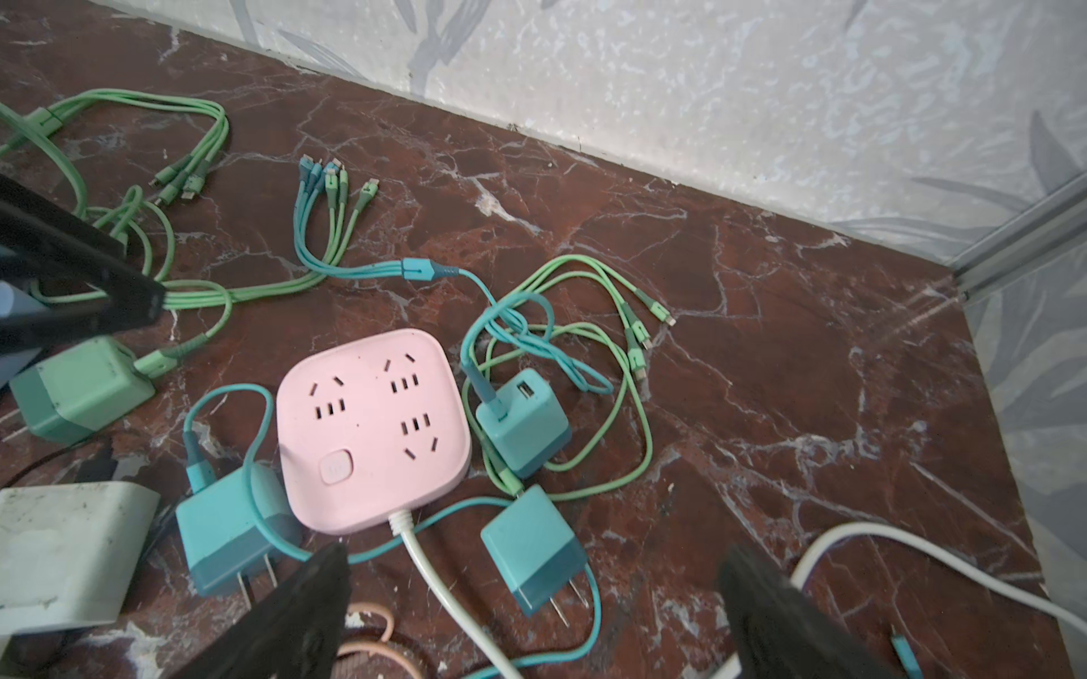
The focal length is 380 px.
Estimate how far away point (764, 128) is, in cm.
36.1
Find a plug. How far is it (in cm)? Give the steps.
Location: (530, 432)
Edge pixels: (499, 389), (552, 455)
Size in pixels = √((552 - 499)² + (455 - 389)²) = 85 px
Real size ≈ 4.9 cm
Depth = focal length × real size / size in pixels = 380 × 4.9 / 85 = 21.9 cm
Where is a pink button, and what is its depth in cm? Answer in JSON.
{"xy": [337, 465], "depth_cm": 20.3}
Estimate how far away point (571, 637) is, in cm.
20.6
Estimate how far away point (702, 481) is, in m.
0.251
